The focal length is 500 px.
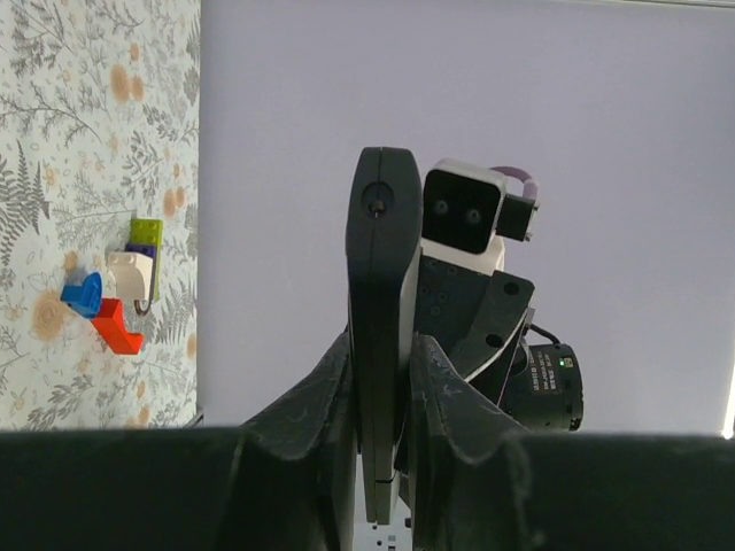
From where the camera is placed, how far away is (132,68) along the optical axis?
580 millimetres

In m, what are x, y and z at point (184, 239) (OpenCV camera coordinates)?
(-0.273, -0.054, 0.758)

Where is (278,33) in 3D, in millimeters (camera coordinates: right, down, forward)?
(-142, -390, 806)

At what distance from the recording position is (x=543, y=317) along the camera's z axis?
32.82 inches

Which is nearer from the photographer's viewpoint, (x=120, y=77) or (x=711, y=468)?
(x=711, y=468)

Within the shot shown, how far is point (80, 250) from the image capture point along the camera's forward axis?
0.494 metres

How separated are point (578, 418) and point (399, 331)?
0.790 ft

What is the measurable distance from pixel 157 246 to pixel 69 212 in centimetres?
12.7

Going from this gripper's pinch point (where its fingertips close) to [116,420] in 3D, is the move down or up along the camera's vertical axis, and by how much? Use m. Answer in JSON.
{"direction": "down", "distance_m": 0.147}

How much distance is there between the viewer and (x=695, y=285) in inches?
32.28

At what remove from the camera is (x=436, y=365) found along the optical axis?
0.109 m

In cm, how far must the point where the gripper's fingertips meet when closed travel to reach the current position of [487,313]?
8.6

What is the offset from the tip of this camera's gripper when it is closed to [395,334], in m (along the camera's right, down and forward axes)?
(-0.001, -0.009, -0.055)

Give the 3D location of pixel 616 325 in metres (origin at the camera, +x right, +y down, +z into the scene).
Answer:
(0.434, 0.087, 0.833)

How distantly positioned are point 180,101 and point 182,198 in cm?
13.7

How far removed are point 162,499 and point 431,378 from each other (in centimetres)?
7.5

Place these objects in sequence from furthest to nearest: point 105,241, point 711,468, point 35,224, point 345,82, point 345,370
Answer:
point 345,82 > point 105,241 > point 35,224 > point 345,370 > point 711,468

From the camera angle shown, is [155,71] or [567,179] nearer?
[155,71]

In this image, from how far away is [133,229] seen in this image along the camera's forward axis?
0.593 m

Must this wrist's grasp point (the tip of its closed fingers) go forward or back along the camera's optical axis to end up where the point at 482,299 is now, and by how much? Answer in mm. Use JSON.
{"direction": "forward", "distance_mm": 83}

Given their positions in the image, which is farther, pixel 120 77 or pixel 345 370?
pixel 120 77

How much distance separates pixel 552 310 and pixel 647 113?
14.41 inches

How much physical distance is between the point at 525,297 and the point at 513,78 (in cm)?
68.7

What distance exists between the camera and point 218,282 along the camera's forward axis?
0.847m

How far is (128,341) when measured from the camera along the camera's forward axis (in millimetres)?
543

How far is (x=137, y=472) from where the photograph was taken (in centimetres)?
3.2

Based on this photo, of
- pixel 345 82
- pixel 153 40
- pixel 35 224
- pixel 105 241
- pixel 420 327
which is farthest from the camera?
pixel 345 82
